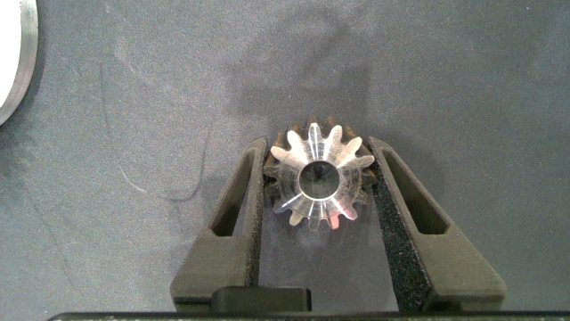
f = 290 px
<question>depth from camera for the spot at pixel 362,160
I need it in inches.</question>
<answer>about 4.1 in</answer>
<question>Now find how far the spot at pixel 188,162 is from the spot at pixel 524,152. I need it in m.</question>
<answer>about 0.150 m</answer>
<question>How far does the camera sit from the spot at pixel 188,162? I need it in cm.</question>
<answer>about 13.3 cm</answer>
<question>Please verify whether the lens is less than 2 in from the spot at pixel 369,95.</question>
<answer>no</answer>
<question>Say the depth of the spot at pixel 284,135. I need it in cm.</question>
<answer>about 12.3 cm</answer>
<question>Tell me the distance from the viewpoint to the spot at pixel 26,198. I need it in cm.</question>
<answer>about 14.2 cm</answer>
